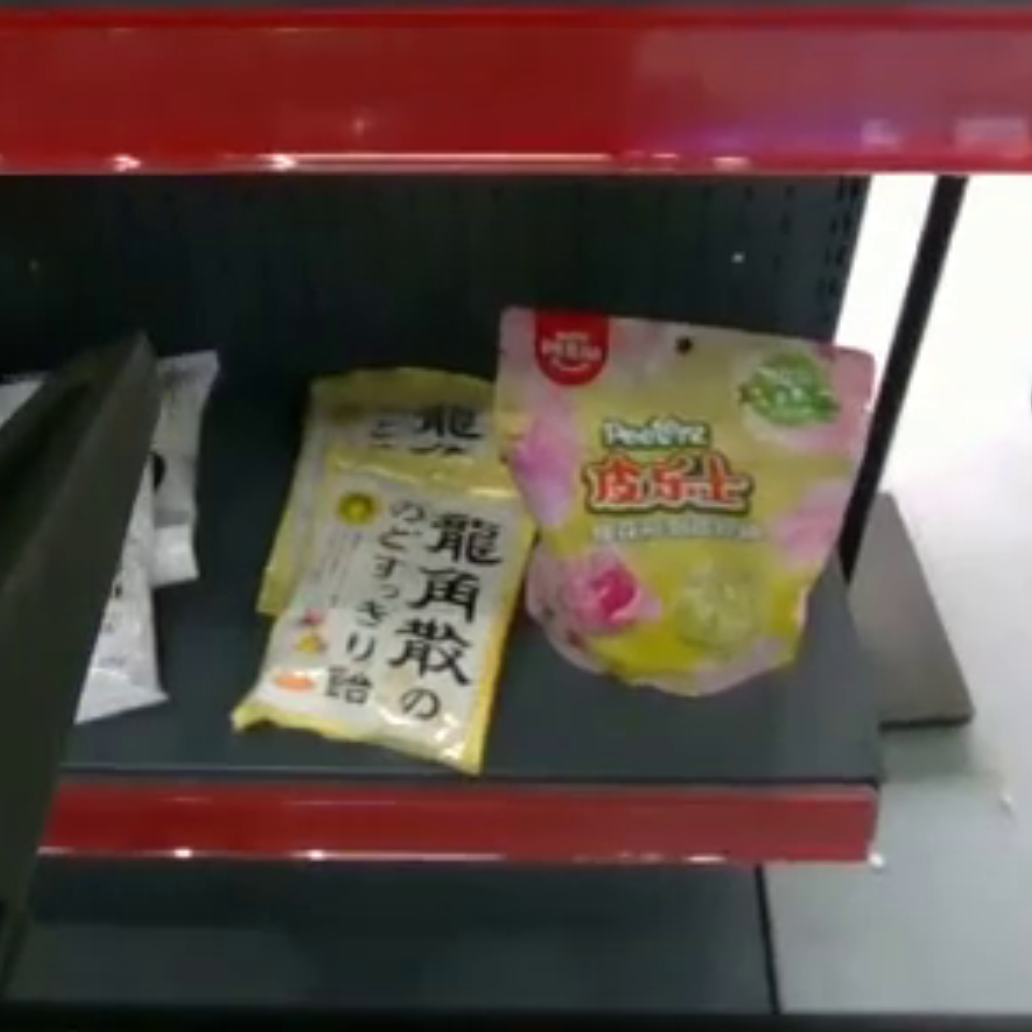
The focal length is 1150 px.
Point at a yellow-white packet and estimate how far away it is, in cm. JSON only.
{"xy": [397, 571], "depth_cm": 64.1}
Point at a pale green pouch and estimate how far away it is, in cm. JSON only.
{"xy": [683, 502], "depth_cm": 54.7}
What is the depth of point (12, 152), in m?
0.29
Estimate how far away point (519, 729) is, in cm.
60.0
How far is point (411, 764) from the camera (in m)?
0.58
